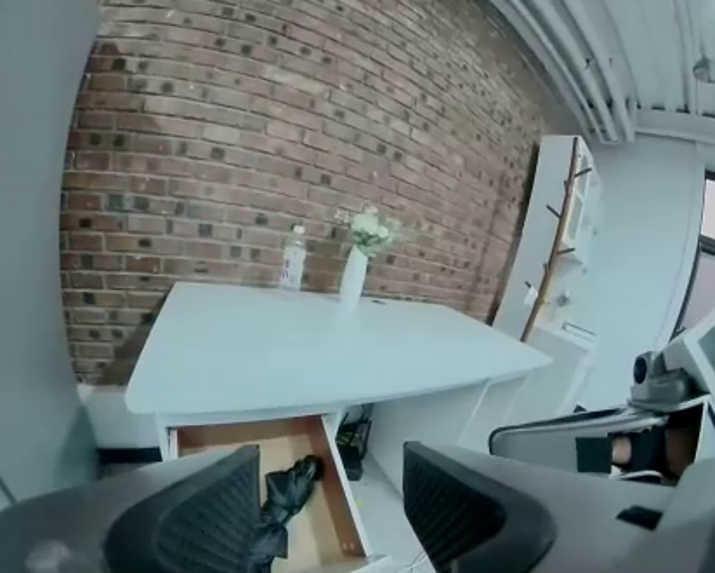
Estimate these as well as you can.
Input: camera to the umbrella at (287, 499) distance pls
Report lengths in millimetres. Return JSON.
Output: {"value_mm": 344}
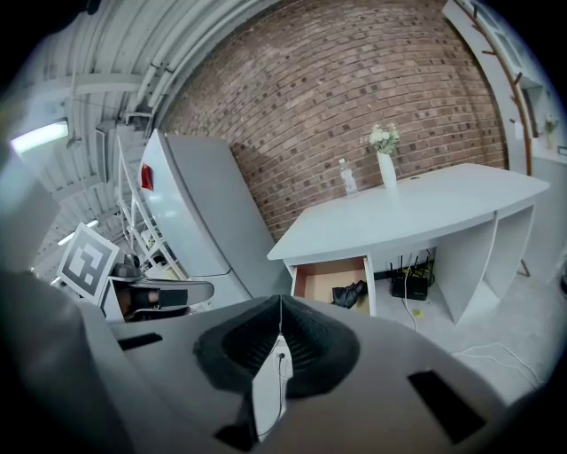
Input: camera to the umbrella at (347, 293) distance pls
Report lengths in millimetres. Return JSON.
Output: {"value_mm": 410}
